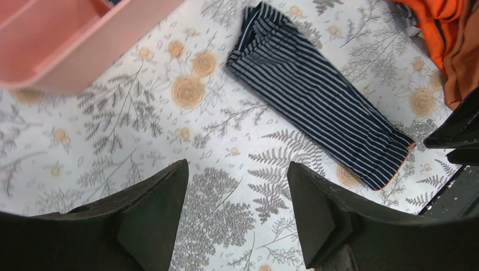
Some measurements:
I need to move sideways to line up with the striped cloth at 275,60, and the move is 1.8 in to the right.
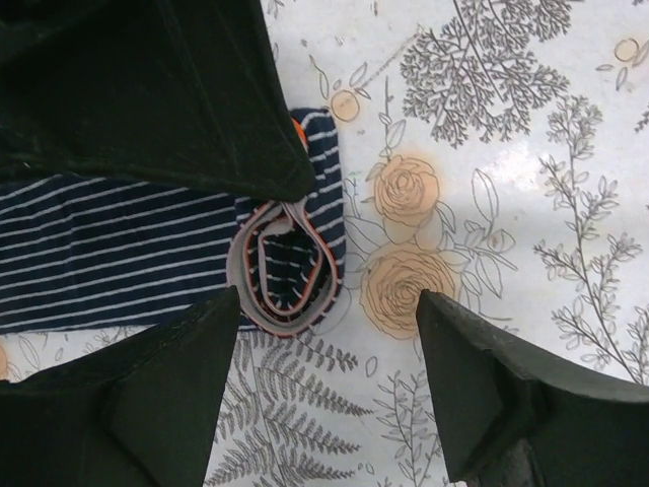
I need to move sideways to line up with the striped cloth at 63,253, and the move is 5.2 in to the left.
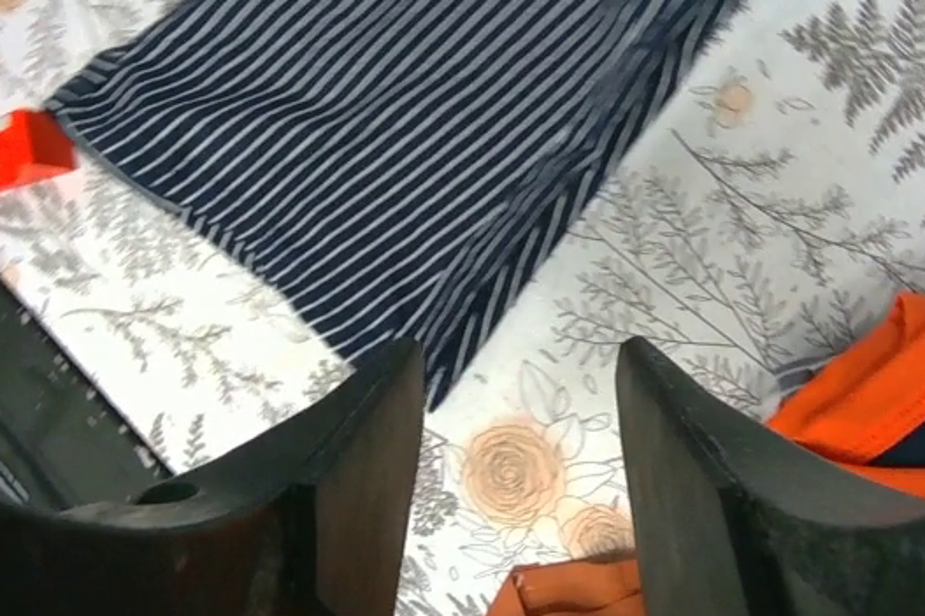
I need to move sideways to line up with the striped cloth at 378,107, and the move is 2.2 in to the left.
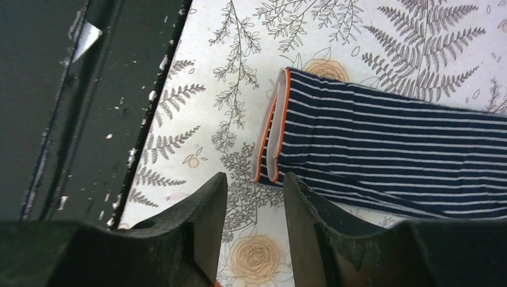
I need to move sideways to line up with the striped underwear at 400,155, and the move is 4.5 in to the right.
